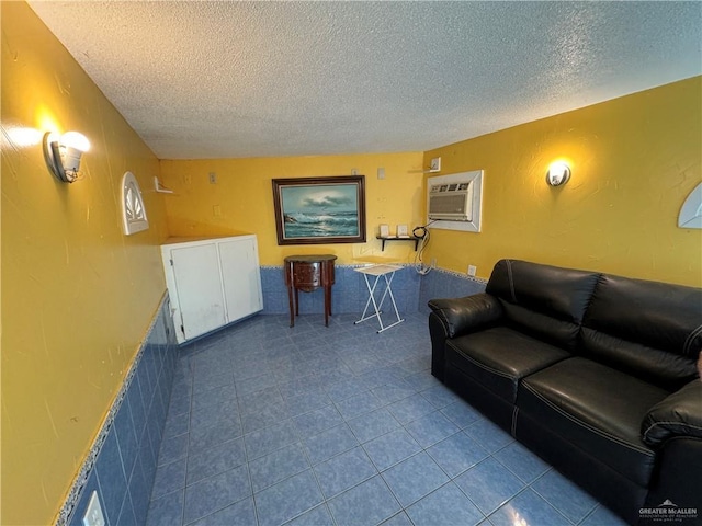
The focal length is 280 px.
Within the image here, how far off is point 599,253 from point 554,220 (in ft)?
1.26

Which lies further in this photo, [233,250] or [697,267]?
[233,250]

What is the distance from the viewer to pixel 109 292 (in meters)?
1.29

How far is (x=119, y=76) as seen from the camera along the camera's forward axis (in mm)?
1382

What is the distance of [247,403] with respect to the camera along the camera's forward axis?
82.5 inches

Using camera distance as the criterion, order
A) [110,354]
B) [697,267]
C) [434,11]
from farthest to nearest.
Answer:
1. [697,267]
2. [110,354]
3. [434,11]

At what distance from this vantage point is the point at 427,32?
1121 millimetres

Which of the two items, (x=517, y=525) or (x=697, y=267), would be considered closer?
(x=517, y=525)

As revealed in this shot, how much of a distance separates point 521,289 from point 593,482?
1.19 meters

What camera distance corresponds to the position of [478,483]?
4.78ft

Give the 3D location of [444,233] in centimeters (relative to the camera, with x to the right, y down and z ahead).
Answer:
(111, -34, 330)

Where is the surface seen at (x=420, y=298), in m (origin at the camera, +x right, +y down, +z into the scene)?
(0.94, 0.48, 3.76)

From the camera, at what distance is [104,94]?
156cm

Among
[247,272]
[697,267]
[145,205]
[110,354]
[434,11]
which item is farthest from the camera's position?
[247,272]

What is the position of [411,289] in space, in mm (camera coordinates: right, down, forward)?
(821, 362, 3773)

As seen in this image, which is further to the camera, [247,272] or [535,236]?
[247,272]

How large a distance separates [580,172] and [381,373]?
2.17m

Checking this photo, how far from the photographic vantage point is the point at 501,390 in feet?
5.61

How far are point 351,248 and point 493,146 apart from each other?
1.93 metres

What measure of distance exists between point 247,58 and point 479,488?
7.82 ft

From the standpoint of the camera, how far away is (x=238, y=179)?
3459 mm

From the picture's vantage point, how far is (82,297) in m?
1.04

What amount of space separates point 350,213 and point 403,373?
6.58 ft
